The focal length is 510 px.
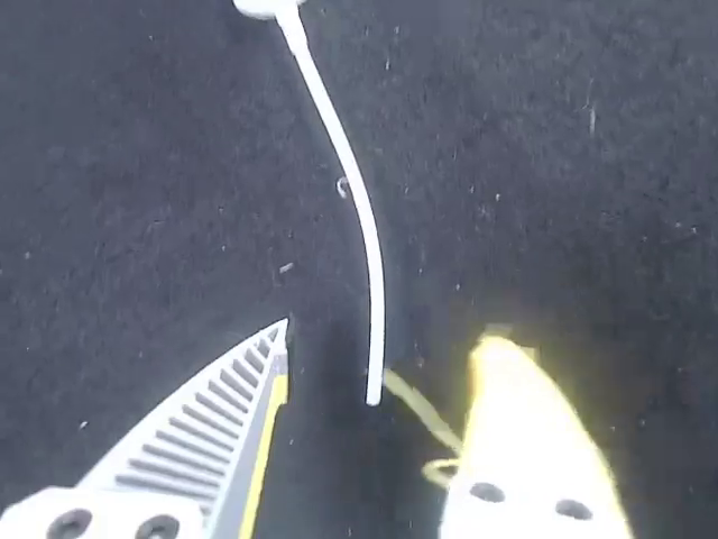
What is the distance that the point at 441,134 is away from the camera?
0.141 m

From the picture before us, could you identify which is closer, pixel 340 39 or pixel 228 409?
pixel 228 409

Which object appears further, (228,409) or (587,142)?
(587,142)

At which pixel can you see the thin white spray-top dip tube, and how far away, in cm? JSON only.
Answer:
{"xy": [366, 211], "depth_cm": 14.3}

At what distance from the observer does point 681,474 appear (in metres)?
0.136

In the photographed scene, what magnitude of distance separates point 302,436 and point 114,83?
0.115 m

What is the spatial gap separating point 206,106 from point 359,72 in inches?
1.75

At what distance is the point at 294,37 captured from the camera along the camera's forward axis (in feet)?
0.473

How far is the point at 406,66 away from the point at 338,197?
4.1 centimetres

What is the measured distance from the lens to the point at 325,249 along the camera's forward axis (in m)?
0.144

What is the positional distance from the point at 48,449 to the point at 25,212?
7.0 cm

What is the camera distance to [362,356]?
14.3cm

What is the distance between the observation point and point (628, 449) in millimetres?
138

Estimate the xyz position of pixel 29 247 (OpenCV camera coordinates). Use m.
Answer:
(-0.093, -0.004, 0.150)

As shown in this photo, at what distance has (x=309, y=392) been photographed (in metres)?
0.144

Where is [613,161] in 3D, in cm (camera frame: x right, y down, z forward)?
(7.2, -2.7, 13.8)

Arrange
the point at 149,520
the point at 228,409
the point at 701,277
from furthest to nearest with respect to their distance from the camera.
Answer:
the point at 701,277 → the point at 228,409 → the point at 149,520

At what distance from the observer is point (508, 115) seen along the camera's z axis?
0.459 feet
